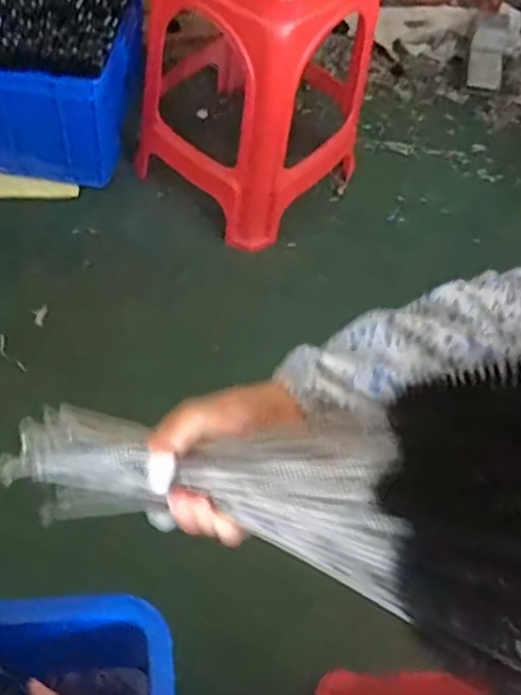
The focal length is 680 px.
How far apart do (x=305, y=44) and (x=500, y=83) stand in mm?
700

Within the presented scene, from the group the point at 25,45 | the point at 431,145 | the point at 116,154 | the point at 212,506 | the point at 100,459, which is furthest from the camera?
the point at 431,145

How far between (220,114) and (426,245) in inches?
20.56

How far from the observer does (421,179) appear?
1474 millimetres

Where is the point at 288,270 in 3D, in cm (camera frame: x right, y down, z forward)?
(4.5, -13.4, 133.0)

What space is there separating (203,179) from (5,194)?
42.8cm

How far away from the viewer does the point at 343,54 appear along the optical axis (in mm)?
1698

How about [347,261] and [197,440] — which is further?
[347,261]

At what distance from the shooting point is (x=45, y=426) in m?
0.448

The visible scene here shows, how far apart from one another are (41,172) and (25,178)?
36 mm

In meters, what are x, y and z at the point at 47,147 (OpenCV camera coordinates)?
(-0.420, -0.378, 1.363)

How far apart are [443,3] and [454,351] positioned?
1540mm

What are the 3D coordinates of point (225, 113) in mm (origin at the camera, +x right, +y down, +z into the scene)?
(-85, -483, 1556)

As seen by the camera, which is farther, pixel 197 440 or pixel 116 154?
pixel 116 154

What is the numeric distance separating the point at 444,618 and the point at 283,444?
12.4cm

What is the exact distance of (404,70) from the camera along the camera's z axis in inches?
64.47

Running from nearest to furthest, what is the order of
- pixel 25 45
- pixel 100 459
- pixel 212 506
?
pixel 212 506 < pixel 100 459 < pixel 25 45

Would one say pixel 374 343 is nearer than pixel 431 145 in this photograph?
Yes

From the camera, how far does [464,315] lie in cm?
39.9

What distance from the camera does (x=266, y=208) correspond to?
1.331 metres

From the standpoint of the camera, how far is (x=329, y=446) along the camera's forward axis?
0.359m

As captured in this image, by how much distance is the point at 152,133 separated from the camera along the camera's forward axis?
50.71 inches

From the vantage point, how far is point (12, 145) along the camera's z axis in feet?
4.470
